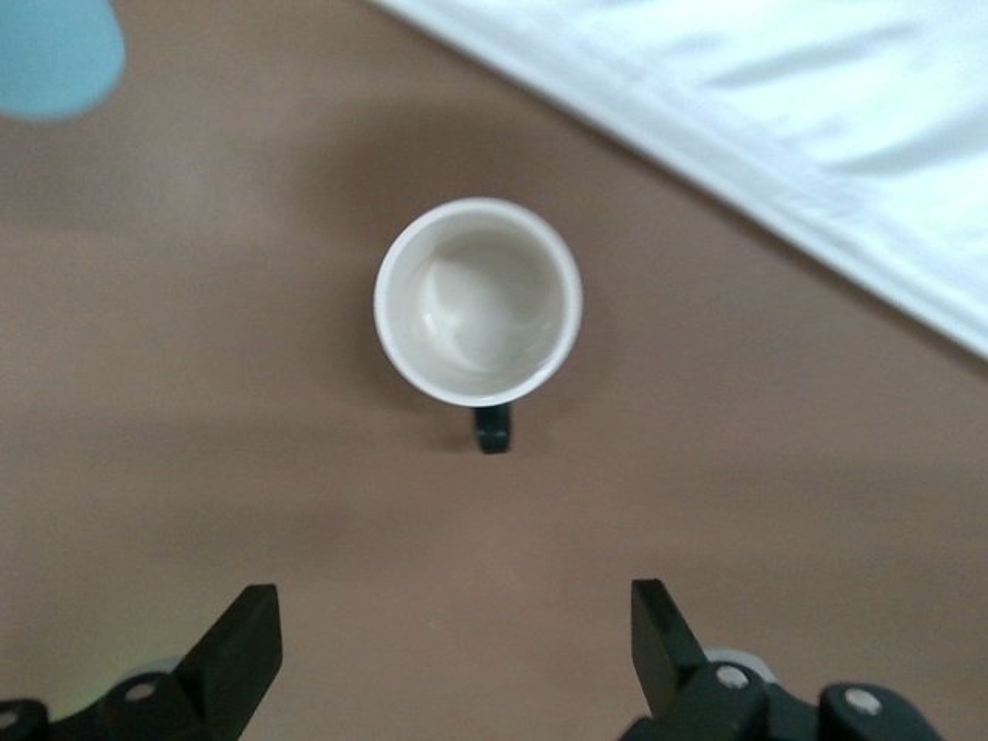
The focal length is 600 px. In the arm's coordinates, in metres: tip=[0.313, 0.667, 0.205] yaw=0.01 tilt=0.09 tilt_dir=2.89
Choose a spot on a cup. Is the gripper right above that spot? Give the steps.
Cup: pixel (479, 294)
Where the gripper would land: (501, 456)
Gap right in the image ≈ -0.012 m
Gap up in the image ≈ 0.087 m
Image right, in the arm's axes = (cos(yaw), sin(yaw)) = (cos(0.01), sin(0.01)) = (1.000, 0.010)
Image up, in the arm's axes = (-sin(yaw), cos(yaw)) = (-0.010, 1.000)
Move = gap right * image right + gap up * image up = -0.012 * (1.000, 0.010) + 0.087 * (-0.010, 1.000) = (-0.013, 0.087) m
Goal = tip + move = (0.313, 0.667) + (-0.013, 0.087) = (0.300, 0.754) m
Distance to move = sqrt((-0.013)^2 + 0.087^2) = 0.088 m
Lined up (within 0.02 m)? 0.088 >= 0.02, so no
